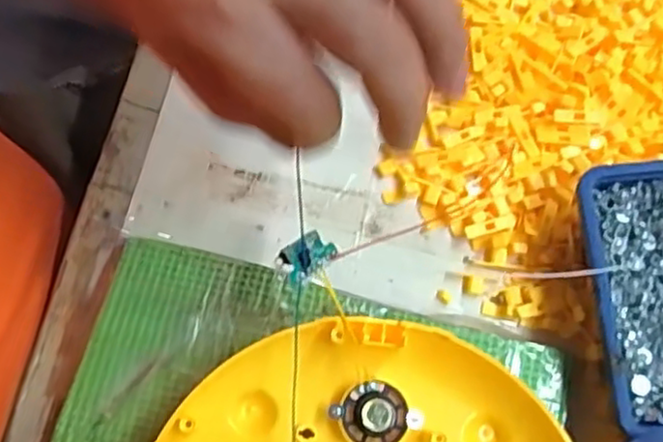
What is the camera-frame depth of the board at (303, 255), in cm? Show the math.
Opposite edges: (290, 280), (332, 242)
Physical size across the view ≈ 2.3 cm
Size in pixels = √((332 − 290)² + (280 − 242)²) = 57 px
Focal length ≈ 690 px
Distance from the camera = focal length × physical size / size in pixels = 690 × 2.3 / 57 = 27.8 cm
